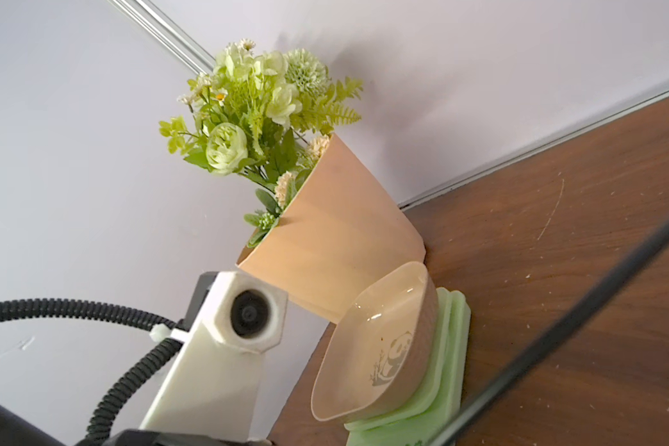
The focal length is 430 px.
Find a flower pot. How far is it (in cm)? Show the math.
Location: (341, 238)
Edges: (299, 305), (383, 189)
Apparent size = sqrt((383 - 299)**2 + (305 - 189)**2) = 143 px
True size ~ 16.5 cm
Depth = focal length * true size / apparent size = 430 * 16.5 / 143 = 49.6 cm
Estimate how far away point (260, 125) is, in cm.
46.4
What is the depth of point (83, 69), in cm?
63.8
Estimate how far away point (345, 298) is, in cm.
51.1
